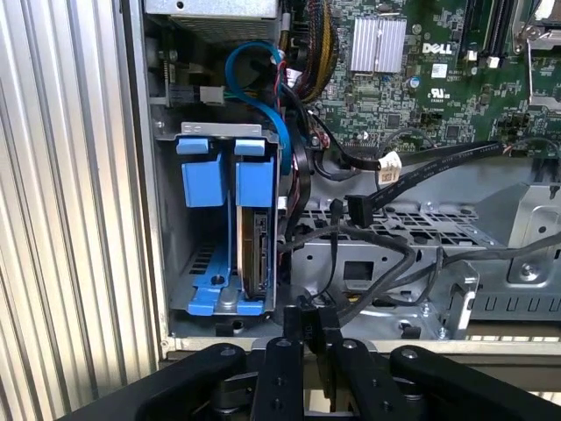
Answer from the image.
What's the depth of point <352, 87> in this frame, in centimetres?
31.1 centimetres.
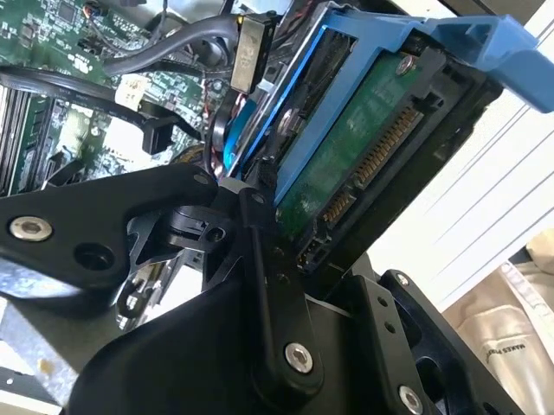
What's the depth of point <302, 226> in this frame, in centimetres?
11.0 centimetres.
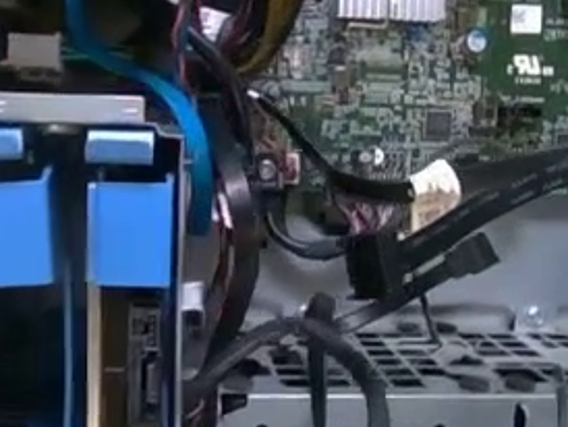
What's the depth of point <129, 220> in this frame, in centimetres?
20.3 centimetres.
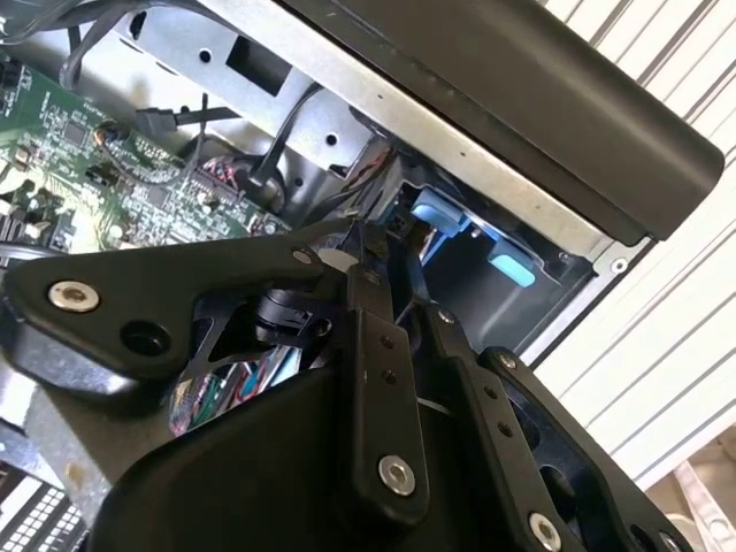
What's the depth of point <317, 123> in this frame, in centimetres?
19.4 centimetres.
